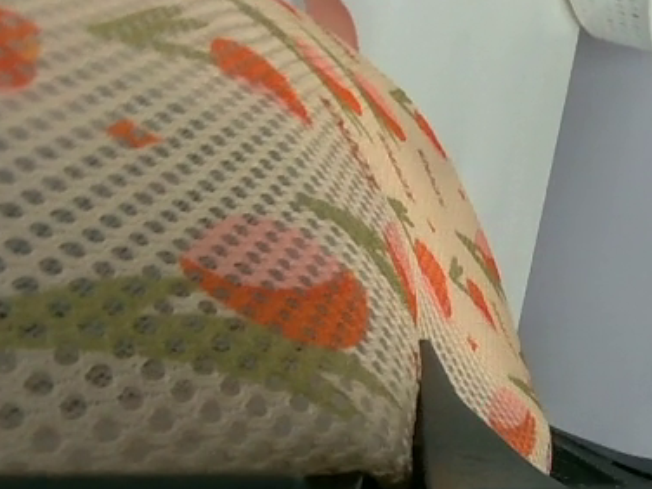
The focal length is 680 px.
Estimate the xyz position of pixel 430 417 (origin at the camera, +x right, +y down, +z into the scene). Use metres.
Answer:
(0.016, 0.026, 0.099)

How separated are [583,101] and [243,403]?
0.746 meters

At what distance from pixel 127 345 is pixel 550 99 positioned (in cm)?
61.6

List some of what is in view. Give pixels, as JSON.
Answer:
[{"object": "mesh", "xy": [99, 200]}]

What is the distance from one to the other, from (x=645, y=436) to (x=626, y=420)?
2.4cm

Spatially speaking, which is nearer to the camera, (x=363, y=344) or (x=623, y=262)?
(x=363, y=344)

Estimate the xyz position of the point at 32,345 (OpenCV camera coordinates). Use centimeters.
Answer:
(-2.9, 1.0, 7.0)

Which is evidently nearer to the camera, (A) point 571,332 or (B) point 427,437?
(B) point 427,437

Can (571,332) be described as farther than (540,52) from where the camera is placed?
Yes

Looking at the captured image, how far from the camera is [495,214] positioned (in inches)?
21.82

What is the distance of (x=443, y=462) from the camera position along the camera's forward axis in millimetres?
81

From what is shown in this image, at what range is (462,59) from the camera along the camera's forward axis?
0.443 meters

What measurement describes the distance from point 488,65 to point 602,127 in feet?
1.009

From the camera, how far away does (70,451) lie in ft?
0.220

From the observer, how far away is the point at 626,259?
695 millimetres

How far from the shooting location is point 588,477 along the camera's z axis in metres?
0.246

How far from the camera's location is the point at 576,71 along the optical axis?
0.744 m

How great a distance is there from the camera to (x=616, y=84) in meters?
0.719
